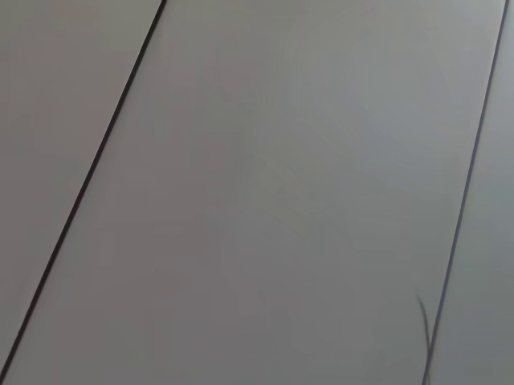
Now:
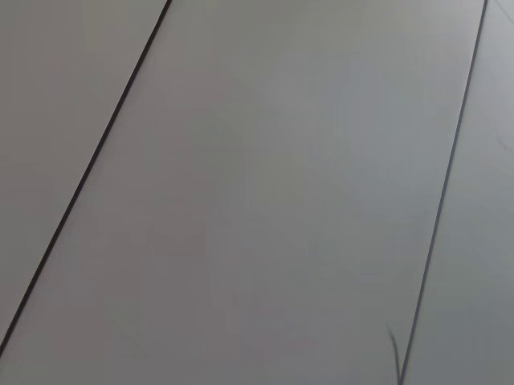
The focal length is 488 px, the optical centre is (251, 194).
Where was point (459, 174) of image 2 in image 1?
[491, 135]
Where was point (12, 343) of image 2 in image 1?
[36, 316]
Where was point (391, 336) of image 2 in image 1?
[420, 304]
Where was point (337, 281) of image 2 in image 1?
[363, 249]
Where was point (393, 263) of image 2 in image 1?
[422, 229]
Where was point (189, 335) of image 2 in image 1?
[213, 305]
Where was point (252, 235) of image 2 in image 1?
[275, 203]
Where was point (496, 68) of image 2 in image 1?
out of view
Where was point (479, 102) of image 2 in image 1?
[511, 58]
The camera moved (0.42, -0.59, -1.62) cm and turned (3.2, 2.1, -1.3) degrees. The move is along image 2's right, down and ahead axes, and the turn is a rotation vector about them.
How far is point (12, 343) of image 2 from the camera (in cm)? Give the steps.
In image 1: (36, 316)
Lens distortion: small
With the camera's turn undone = (36, 316) rotated by (-3.2, -2.1, 1.3) degrees = (8, 342)
Disparity in x = 8 - 12 = -4 px, too small to triangulate
Estimated depth ≈ 41.2 cm
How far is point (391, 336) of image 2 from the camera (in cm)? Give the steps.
In image 1: (420, 304)
Lens distortion: small
With the camera's turn undone = (420, 304) rotated by (-3.2, -2.1, 1.3) degrees = (400, 335)
Disparity in x = 400 - 391 = 9 px, too small to triangulate
Estimated depth ≈ 55.8 cm
